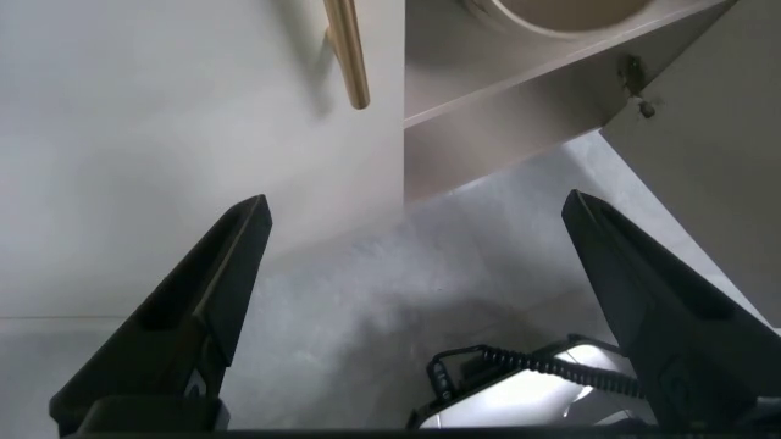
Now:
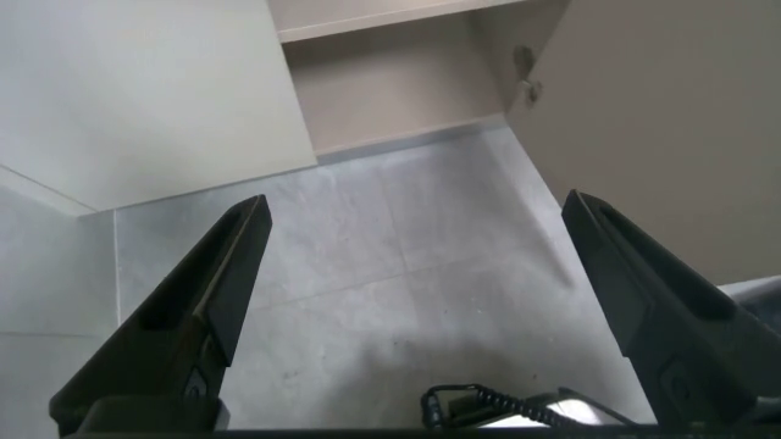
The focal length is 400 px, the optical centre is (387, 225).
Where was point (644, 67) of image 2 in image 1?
out of view
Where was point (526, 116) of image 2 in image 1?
[637, 135]
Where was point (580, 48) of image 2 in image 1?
[746, 67]
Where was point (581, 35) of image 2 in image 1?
[751, 53]
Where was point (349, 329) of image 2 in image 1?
hidden
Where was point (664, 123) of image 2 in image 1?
out of view
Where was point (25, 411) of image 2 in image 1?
out of view
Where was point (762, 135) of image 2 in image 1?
out of view
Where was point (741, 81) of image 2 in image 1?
out of view
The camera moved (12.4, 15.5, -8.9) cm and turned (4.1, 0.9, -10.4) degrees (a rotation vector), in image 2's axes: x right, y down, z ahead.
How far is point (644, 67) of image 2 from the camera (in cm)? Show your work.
In image 1: out of view, so can't triangulate
Depth: about 40.2 cm
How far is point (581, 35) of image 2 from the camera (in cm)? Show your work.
In image 1: (751, 53)
Lens distortion: small
Corrected for the turn = (751, 53) rotated by (-4.1, -0.9, 10.4) degrees = (754, 153)
Disparity in x = 754 - 581 = 173 px
Pixels from centre = 754 - 387 = 367 px
Depth = (focal length * move right - pixels from centre * move ahead) / disparity = (400 * 12.4 - 367 * (-8.9)) / 173 = (4960 - (-3266.3)) / 173 = 8226.3 / 173 = 47.6 cm
